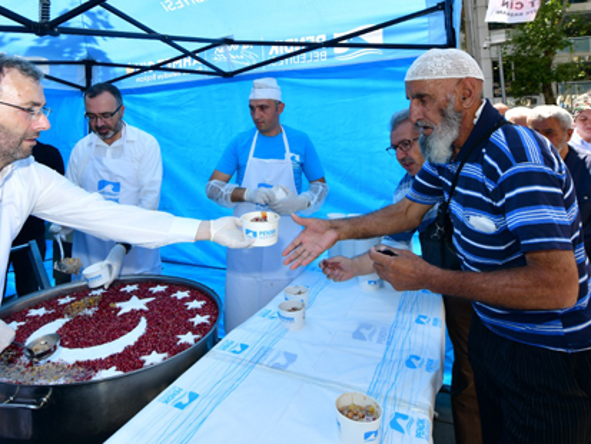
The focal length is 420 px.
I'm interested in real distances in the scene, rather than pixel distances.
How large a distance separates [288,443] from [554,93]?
28449 millimetres

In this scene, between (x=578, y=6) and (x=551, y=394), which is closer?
(x=551, y=394)

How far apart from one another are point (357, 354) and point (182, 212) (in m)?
5.23

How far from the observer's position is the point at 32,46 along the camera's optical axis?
4.86m

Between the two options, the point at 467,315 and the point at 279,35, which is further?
the point at 279,35

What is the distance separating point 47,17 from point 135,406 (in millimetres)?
3458

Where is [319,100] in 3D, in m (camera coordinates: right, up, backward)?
(0.30, 1.59, -5.50)

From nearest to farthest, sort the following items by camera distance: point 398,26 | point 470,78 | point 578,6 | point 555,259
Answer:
point 555,259 → point 470,78 → point 398,26 → point 578,6

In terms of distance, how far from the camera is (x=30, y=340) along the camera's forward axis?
2.21m

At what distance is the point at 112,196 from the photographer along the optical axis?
4032 mm

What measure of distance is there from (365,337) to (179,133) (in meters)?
5.18

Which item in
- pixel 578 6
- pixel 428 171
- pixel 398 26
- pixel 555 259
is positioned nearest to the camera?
pixel 555 259

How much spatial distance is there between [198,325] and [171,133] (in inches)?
185

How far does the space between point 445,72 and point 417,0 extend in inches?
104

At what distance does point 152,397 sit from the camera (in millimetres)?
1848

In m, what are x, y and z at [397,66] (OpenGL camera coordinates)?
(1.18, 1.82, -4.98)

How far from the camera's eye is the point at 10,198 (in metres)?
1.99

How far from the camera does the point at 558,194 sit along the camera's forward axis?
59.0 inches

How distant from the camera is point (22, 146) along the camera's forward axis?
1.80 m

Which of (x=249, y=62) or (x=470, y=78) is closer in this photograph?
(x=470, y=78)

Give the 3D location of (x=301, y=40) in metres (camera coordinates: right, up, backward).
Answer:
(0.05, 2.05, -4.74)

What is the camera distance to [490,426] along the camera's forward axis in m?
1.99

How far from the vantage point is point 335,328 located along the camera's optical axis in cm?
223
